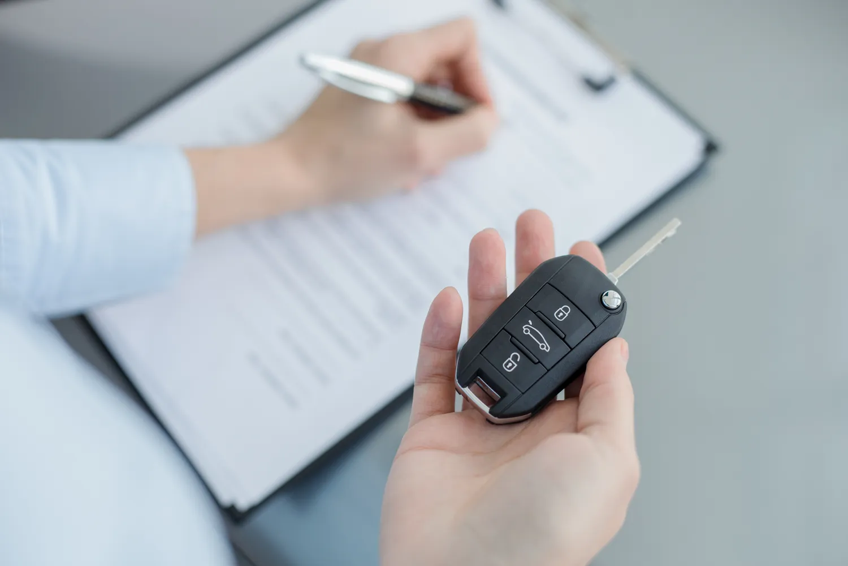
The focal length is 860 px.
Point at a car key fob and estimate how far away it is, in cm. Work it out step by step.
Pixel: (544, 334)
Endpoints: (471, 402), (676, 219)
Size in pixels = √((676 - 471)² + (402 - 219)²) = 275 px
Actual size ≈ 10.8 cm
Depth = focal length · actual size / size in pixels = 860 · 10.8 / 275 = 33.8 cm
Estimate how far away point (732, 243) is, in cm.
45.5
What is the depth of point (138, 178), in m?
0.416
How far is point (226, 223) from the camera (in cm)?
43.9
